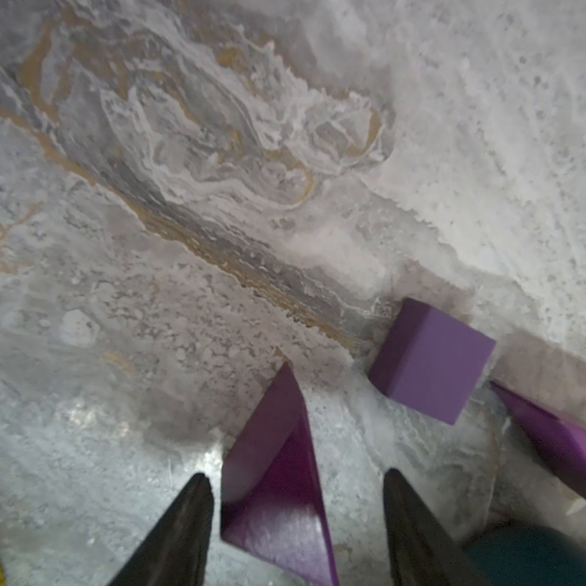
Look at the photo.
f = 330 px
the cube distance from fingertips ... 53 mm.
